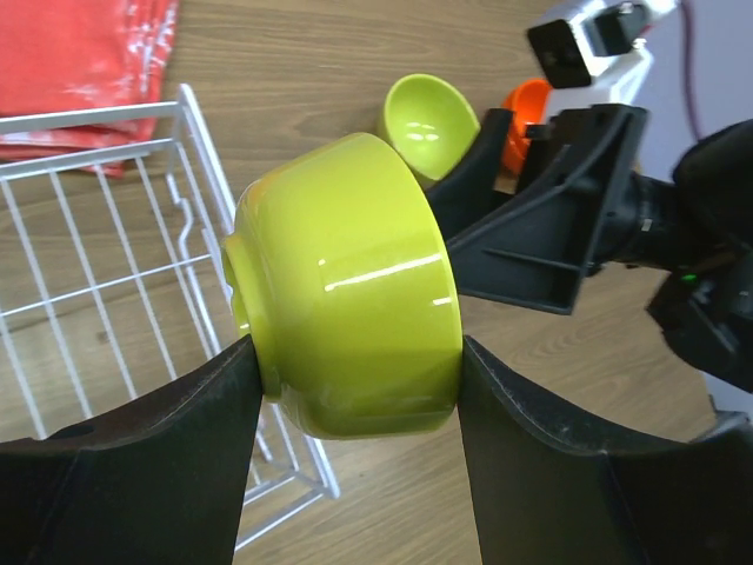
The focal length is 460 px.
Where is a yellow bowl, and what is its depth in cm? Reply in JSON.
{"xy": [338, 273], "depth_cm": 12.0}
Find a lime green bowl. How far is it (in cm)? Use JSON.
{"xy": [430, 123], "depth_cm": 47.2}
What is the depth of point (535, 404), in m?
0.088
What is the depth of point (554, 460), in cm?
6.2
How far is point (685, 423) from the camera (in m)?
0.641
